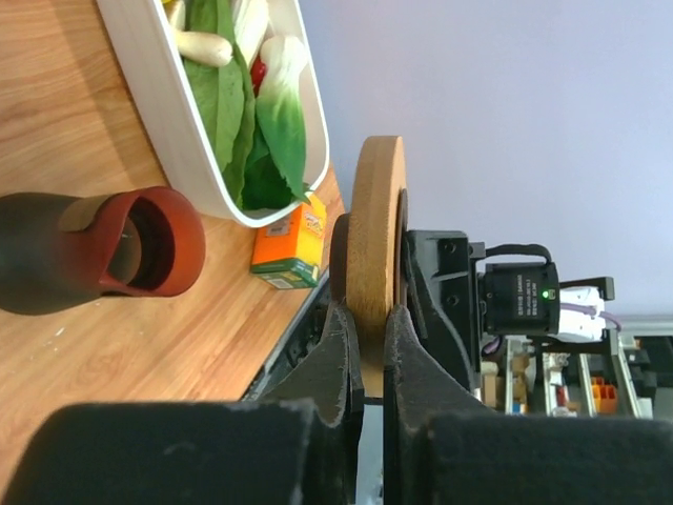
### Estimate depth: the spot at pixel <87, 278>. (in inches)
Around 11.7 in.

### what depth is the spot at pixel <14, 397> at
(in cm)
Around 34.1 cm.

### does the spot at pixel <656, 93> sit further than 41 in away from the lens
No.

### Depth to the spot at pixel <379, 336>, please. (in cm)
Around 10.9 cm.

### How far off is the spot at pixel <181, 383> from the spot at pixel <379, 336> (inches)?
Around 16.9 in.

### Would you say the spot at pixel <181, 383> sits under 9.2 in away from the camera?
No.

